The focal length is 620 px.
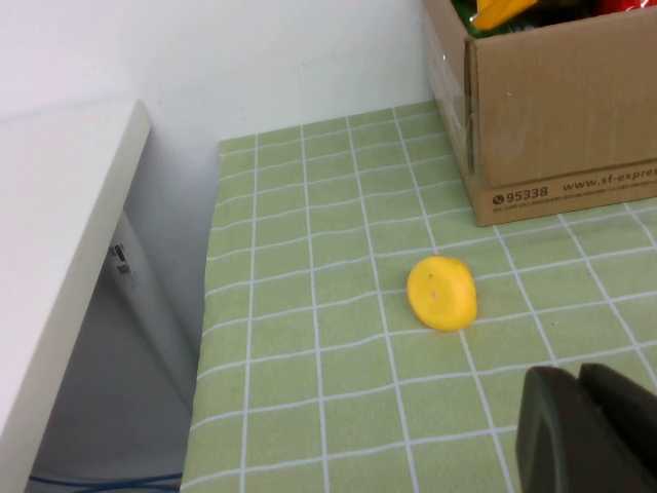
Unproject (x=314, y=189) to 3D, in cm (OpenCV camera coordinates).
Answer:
(-1.0, -6.3, 59.4)

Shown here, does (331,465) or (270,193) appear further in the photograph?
(270,193)

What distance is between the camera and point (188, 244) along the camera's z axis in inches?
31.58

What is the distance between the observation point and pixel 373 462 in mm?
357

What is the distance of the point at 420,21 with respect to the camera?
62.6cm

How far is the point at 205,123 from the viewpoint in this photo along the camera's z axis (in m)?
0.69

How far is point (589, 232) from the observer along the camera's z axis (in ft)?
1.53

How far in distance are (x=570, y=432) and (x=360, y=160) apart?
1.788 ft

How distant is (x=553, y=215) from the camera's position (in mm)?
488

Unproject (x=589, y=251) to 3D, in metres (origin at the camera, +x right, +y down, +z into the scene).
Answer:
(0.192, -0.003, 0.452)

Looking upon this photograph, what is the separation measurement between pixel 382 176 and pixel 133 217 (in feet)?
1.13

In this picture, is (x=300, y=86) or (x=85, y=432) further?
(x=85, y=432)

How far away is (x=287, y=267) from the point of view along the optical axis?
51.4 cm

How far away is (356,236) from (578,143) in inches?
7.32

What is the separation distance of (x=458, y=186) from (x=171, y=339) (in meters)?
0.41

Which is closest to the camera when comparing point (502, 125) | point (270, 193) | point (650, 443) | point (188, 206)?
point (650, 443)

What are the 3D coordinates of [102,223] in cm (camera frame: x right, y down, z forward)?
(-18.9, -2.7, 52.9)

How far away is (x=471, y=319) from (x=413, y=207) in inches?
6.07

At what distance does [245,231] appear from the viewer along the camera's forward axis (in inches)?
22.23

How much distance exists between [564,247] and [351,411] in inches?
8.04

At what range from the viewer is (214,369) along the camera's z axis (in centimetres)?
44.5

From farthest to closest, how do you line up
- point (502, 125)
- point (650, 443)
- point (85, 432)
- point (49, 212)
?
point (85, 432) → point (49, 212) → point (502, 125) → point (650, 443)

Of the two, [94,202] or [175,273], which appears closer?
[94,202]
